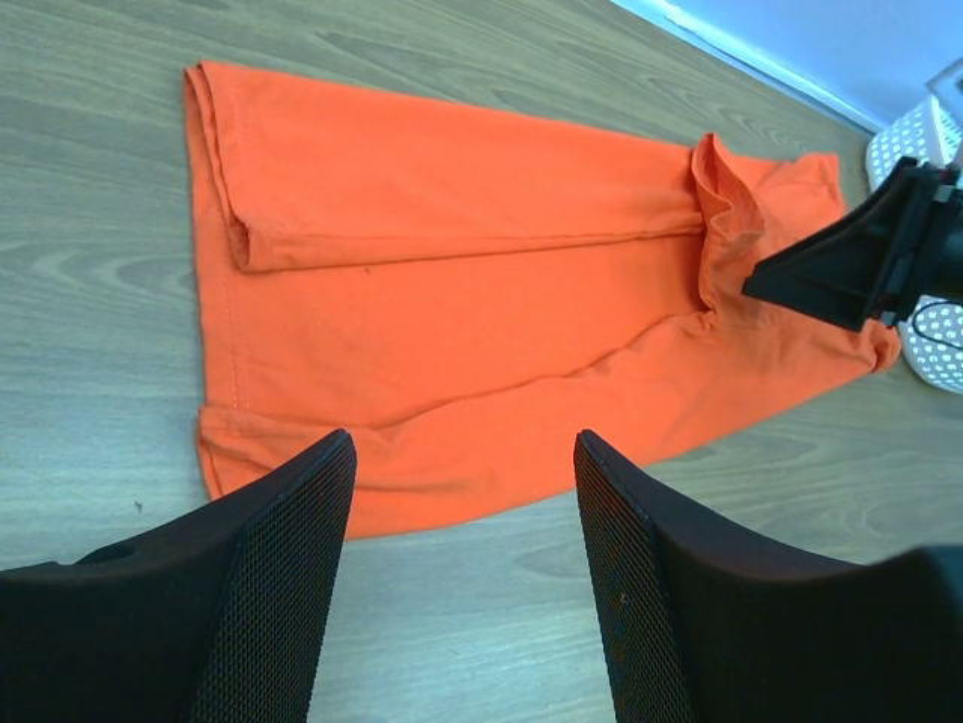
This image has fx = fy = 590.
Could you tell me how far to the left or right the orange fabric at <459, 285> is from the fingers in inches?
0.4in left
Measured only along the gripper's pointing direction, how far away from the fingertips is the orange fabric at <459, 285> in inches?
about 7.3in
